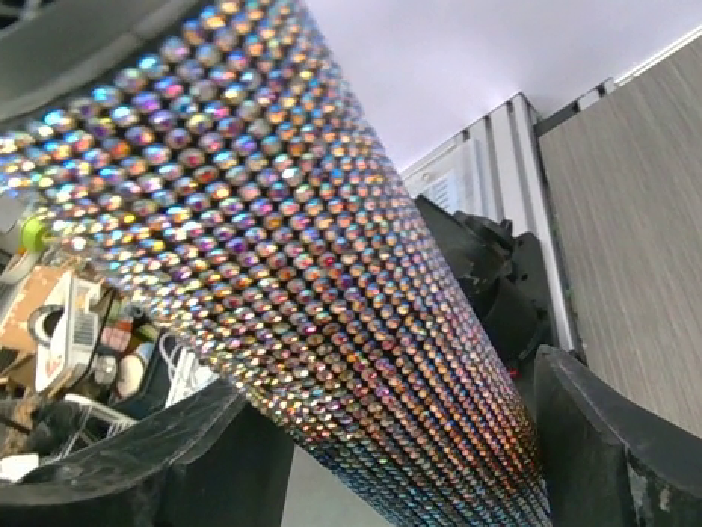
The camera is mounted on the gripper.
far object pixel (402, 394) vs pixel (319, 18): pixel (319, 18)
shallower of pixel (132, 379) and pixel (15, 168): pixel (15, 168)
farther object (pixel (139, 354) | pixel (370, 15)): pixel (139, 354)
direct distance pixel (15, 168)–pixel (319, 18) (cm): 62.0
distance from camera to pixel (44, 272) (cm): 354.5
range pixel (139, 354) to pixel (44, 272) (cm): 104.8
est. distance pixel (402, 394) to pixel (370, 15) (cm): 59.9
